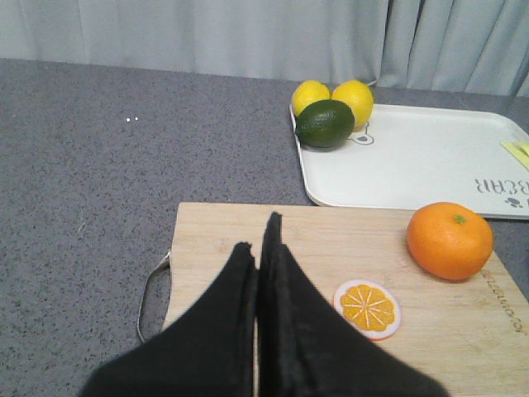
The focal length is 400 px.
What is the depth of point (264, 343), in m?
0.098
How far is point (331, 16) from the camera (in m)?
0.684
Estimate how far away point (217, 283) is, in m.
0.096
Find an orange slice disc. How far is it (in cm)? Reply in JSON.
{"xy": [362, 301], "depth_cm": 35.3}
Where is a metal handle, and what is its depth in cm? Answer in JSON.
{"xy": [164, 264], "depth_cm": 37.5}
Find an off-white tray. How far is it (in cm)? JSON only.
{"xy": [416, 157], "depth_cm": 57.6}
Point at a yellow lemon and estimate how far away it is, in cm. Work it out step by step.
Pixel: (311, 91)
Edge pixels: (292, 103), (325, 85)
Size in pixels = √((325 - 292)² + (103 - 85)²) = 38 px
Actual size ≈ 5.6 cm
Distance = focal length · actual size / size in pixels = 400 · 5.6 / 38 = 58.9 cm
